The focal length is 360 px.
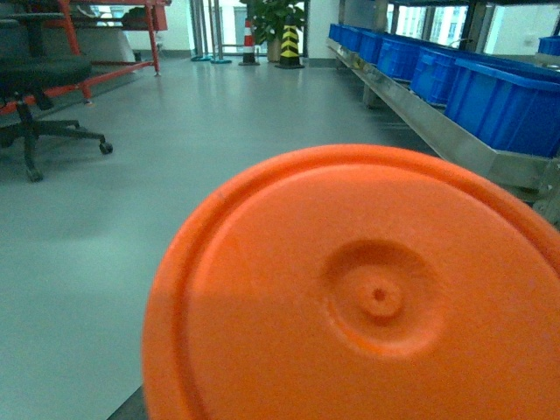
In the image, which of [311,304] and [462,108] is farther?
[462,108]

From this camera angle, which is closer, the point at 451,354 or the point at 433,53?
the point at 451,354

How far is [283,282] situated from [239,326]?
0.013 metres

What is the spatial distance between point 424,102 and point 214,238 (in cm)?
125.6

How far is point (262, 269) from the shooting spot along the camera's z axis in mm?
77

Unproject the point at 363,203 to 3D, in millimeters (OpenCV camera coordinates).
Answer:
(18, -4, 83)

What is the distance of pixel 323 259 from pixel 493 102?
3.147 ft

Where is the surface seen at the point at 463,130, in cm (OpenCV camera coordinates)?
(46.2, -23.1, 91.8)

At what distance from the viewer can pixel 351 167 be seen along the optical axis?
88 mm

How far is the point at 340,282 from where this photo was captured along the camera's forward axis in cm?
7.7

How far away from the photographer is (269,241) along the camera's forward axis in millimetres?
80

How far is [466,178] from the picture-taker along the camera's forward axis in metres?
0.087

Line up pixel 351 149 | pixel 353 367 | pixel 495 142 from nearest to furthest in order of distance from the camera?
pixel 353 367 < pixel 351 149 < pixel 495 142

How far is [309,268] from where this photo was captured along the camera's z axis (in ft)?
0.254

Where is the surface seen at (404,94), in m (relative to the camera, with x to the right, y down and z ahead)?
(0.455, -0.479, 1.354)

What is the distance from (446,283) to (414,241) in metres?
0.011

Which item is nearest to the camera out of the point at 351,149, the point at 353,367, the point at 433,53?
the point at 353,367

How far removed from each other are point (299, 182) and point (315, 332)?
36 mm

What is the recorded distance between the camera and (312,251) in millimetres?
79

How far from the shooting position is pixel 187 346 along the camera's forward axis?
7.3cm

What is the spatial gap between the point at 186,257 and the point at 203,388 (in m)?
0.028

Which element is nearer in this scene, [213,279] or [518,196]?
[213,279]

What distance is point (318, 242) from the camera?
79mm
